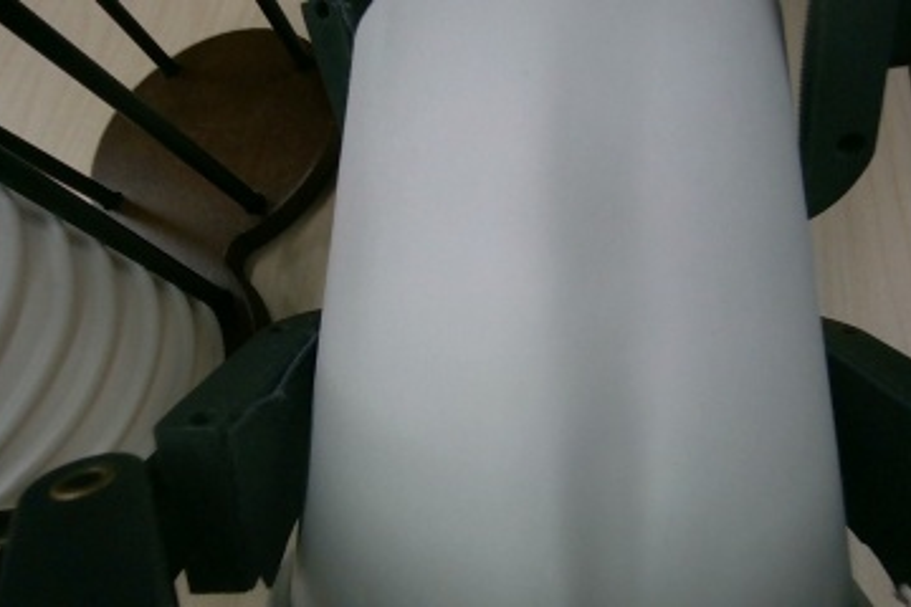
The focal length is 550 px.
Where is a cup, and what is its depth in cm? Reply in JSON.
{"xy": [570, 304], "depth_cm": 5.2}
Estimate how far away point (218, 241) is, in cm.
19.3
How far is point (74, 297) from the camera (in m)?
0.126
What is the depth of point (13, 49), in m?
0.289
